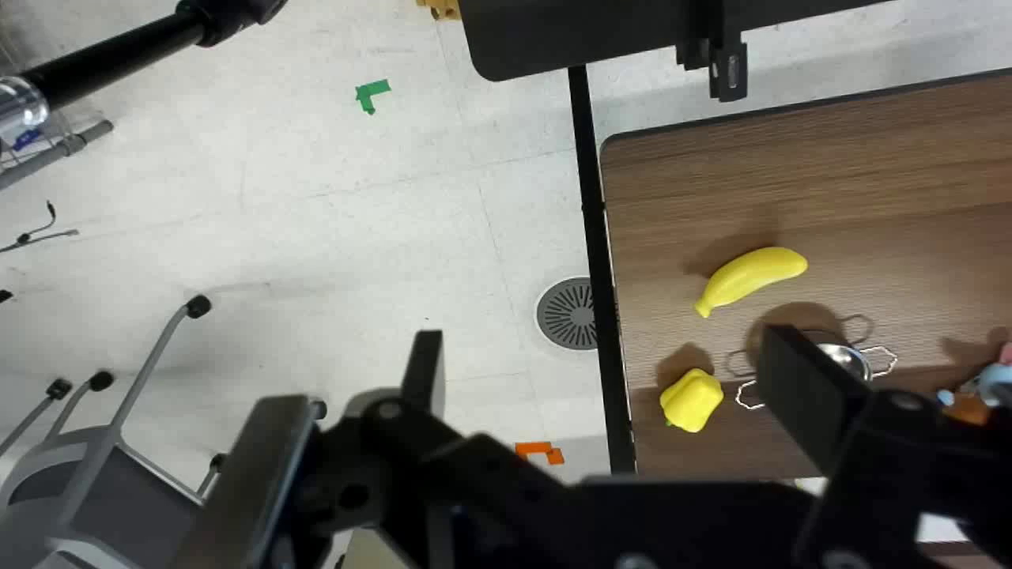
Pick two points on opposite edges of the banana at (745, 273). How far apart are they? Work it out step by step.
Real size ≈ 3.5 cm
Edge pixels: (738, 257), (754, 291)
Apparent size = √((754 − 738)² + (291 − 257)²) = 38 px
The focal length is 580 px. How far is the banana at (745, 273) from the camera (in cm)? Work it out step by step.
Distance = focal length × real size ÷ apparent size = 580 × 3.5 ÷ 38 = 53.4 cm
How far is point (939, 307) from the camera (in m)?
0.547
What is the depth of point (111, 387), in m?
1.850
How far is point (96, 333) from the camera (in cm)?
172.5
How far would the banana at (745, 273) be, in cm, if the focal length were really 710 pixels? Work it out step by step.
Distance = focal length × real size ÷ apparent size = 710 × 3.5 ÷ 38 = 65.4 cm
